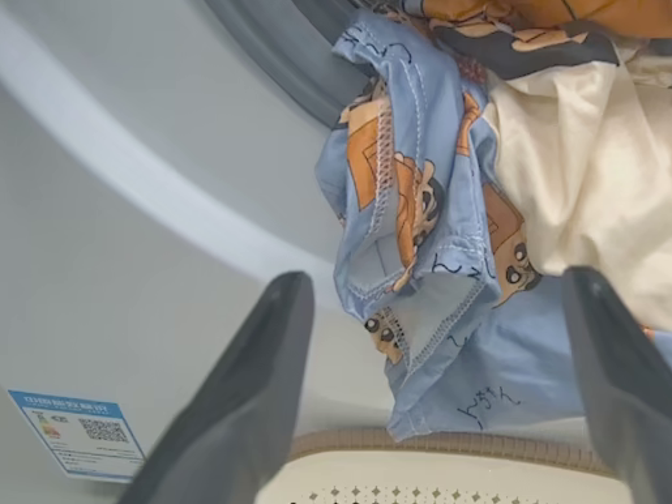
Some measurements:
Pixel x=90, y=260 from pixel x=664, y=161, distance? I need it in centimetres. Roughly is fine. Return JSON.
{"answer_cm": 24}
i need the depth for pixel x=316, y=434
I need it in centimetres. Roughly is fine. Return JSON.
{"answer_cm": 38}
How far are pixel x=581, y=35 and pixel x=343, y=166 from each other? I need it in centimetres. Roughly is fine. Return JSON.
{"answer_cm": 11}
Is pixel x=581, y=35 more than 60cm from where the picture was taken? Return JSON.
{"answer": false}
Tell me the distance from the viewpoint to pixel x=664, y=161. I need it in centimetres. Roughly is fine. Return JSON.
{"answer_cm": 23}
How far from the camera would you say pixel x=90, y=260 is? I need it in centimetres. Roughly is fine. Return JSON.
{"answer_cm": 29}
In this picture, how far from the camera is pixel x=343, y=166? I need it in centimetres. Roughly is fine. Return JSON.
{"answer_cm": 24}
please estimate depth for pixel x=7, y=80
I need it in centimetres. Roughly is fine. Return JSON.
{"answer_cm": 23}
